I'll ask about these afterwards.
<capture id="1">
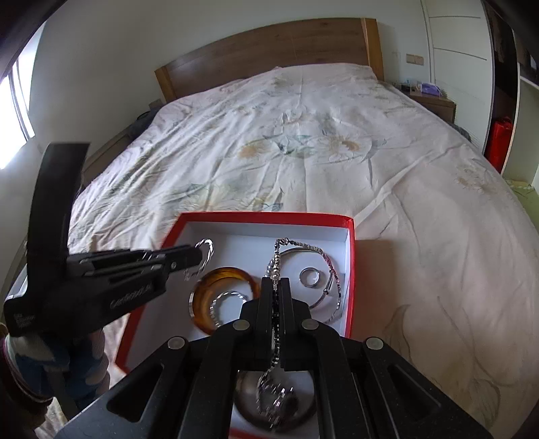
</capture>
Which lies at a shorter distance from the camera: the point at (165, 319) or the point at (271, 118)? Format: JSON {"value": "point at (165, 319)"}
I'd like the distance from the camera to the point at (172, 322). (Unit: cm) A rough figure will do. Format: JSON {"value_cm": 19}
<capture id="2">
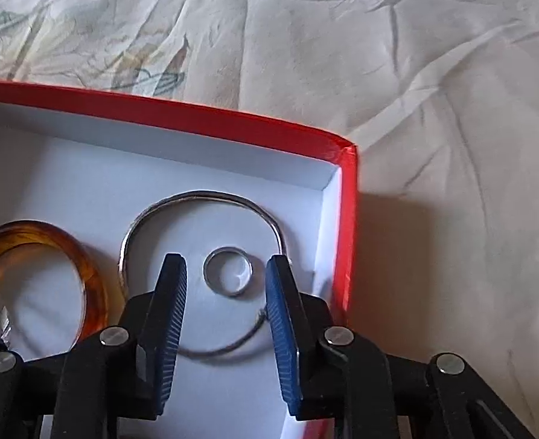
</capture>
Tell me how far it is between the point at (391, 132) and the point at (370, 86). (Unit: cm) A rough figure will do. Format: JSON {"value_cm": 3}
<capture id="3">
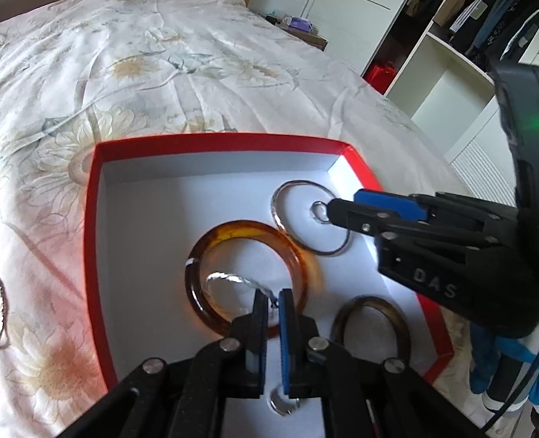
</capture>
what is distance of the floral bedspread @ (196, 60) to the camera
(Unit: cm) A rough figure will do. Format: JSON {"value_cm": 31}
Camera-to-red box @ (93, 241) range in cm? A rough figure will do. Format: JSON {"value_cm": 10}
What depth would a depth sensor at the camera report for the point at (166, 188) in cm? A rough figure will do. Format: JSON {"value_cm": 16}
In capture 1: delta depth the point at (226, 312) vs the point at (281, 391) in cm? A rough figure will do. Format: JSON {"value_cm": 6}
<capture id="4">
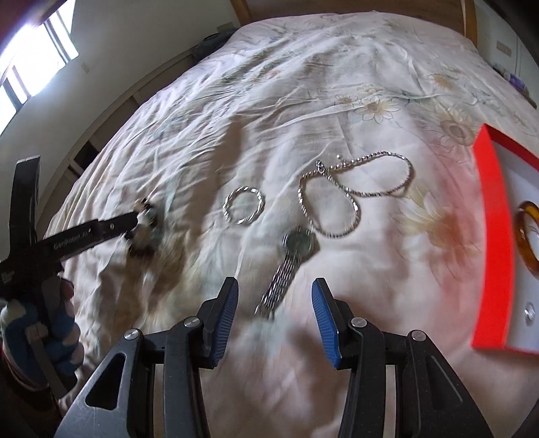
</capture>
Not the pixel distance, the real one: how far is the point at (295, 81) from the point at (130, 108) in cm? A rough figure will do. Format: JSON {"value_cm": 142}
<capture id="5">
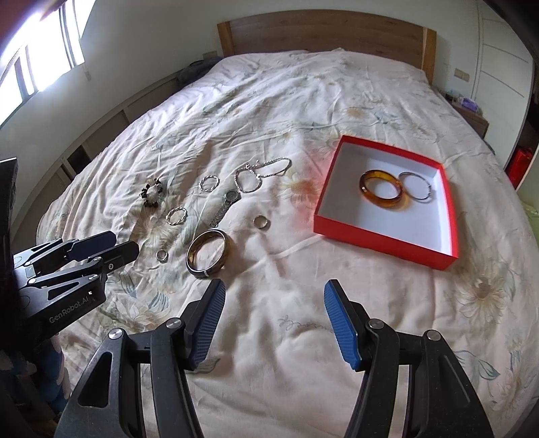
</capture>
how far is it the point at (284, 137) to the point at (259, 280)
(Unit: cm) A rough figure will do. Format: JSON {"value_cm": 32}
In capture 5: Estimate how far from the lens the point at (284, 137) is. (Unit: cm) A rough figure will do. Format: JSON {"value_cm": 43}
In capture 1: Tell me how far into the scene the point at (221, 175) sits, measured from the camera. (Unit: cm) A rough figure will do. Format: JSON {"value_cm": 37}
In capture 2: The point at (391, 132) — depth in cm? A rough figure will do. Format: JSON {"value_cm": 18}
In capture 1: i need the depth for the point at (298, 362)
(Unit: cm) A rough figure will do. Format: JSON {"value_cm": 7}
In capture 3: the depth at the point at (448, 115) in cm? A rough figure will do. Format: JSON {"value_cm": 125}
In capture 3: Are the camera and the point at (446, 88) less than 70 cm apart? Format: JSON {"value": false}
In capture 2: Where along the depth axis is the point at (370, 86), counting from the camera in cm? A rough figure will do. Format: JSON {"value_cm": 19}
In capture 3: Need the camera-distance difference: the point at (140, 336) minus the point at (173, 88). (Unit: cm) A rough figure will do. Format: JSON {"value_cm": -14}
